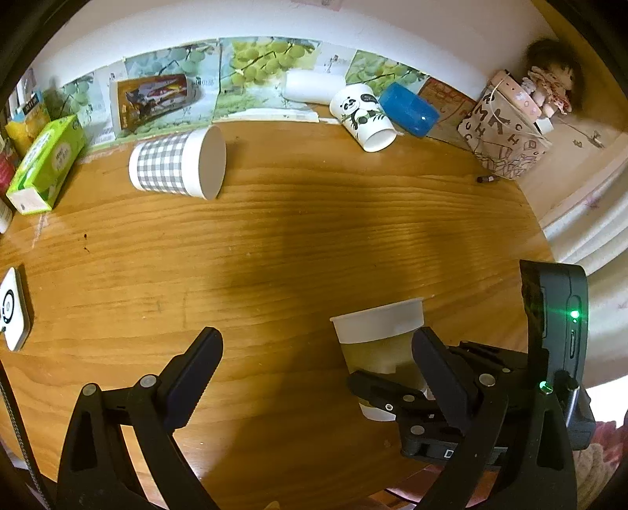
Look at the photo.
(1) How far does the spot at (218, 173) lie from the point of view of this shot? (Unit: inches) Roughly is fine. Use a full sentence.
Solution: The estimated depth of the spot at (218, 173) from the camera is 8 in.
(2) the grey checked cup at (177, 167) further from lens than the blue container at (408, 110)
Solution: no
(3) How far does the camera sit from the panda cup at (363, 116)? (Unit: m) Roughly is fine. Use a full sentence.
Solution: In camera coordinates, the panda cup at (363, 116) has a depth of 0.26 m.
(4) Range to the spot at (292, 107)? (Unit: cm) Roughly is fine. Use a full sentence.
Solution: The spot at (292, 107) lies at roughly 31 cm from the camera.
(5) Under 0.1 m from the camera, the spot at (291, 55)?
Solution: no
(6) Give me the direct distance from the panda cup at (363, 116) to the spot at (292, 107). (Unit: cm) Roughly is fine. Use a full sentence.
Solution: A straight line from the panda cup at (363, 116) to the spot at (292, 107) would be 12 cm long.
